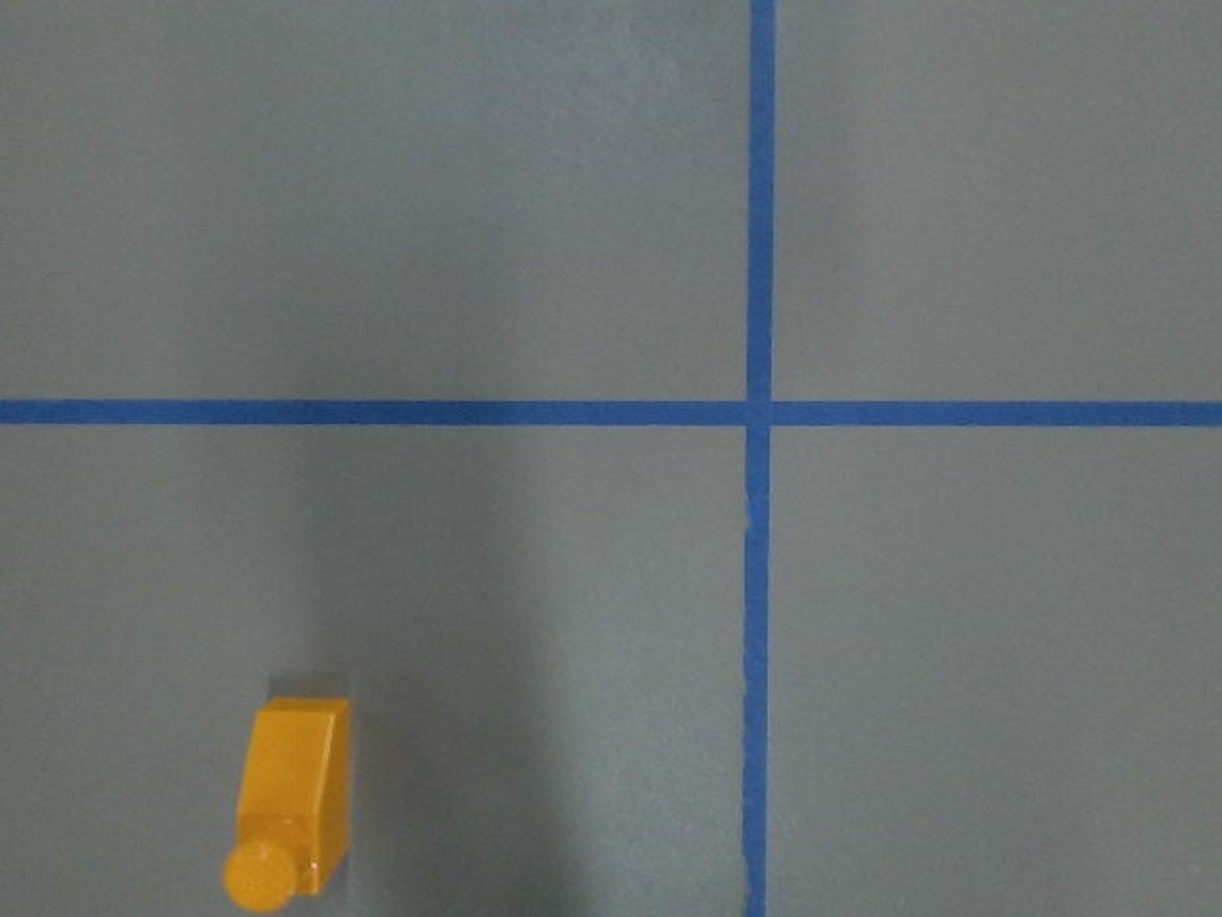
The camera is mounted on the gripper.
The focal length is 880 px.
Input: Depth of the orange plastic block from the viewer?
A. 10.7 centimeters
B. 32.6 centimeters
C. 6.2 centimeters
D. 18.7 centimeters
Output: B
